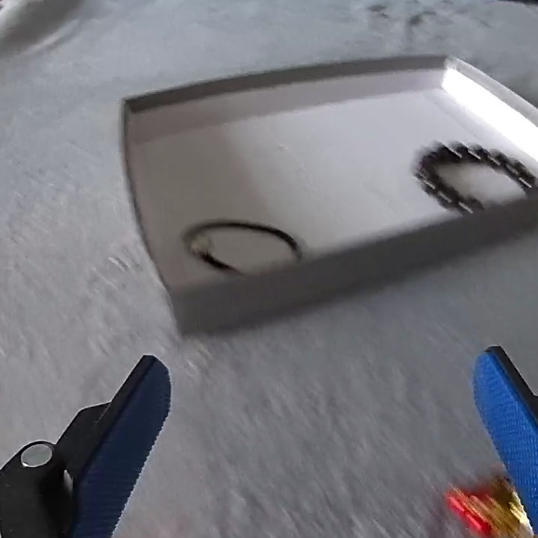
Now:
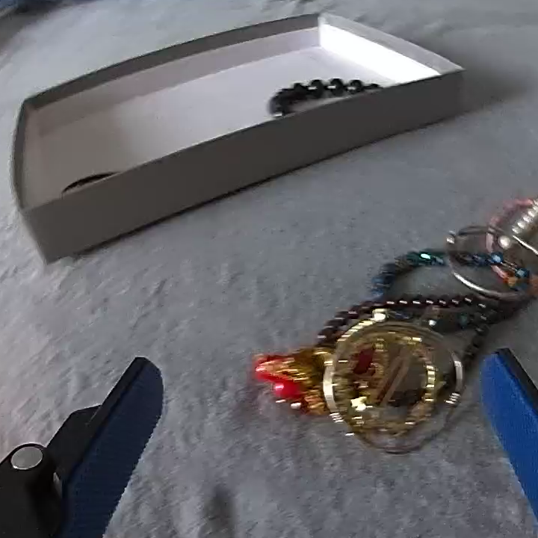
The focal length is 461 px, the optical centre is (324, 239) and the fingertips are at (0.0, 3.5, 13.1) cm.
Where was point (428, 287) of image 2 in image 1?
out of view
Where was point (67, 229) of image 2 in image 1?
[218, 312]
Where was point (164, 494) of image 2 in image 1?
out of view
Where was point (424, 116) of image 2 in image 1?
out of view
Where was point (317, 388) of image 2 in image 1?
[502, 517]
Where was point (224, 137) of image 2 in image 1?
[404, 235]
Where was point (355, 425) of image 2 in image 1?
out of view
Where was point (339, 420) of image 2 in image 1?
out of view
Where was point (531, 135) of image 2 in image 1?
out of view
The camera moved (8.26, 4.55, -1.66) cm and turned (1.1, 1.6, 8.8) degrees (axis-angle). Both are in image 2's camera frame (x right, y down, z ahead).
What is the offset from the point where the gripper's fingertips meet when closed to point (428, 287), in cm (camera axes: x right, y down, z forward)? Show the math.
In image 1: out of view, so can't triangulate
Depth by eye: about 20.0 cm
Right of the camera = (x - centre x) * depth / focal length = (428 - 324) * 20.0 / 461 = 4.5 cm
Down from the camera = (y - centre y) * depth / focal length = (287 - 239) * 20.0 / 461 = 2.1 cm
Offset = (right, down, depth) - fingertips = (4.5, 2.1, 20.0) - (0.0, 3.5, 13.1) = (4.5, -1.4, 6.9) cm
If I closed now, would that point be between the fingertips? no
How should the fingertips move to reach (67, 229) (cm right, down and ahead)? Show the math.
In image 1: (218, 312)
Lens distortion: too large to triangulate
Depth by eye: about 20.4 cm
Right of the camera: about -12.8 cm
Down from the camera: about -0.5 cm
Offset = (right, down, depth) - fingertips = (-12.8, -0.5, 20.4) - (0.0, 3.5, 13.1) = (-12.8, -4.0, 7.3) cm
If I closed now, would that point be between the fingertips? no
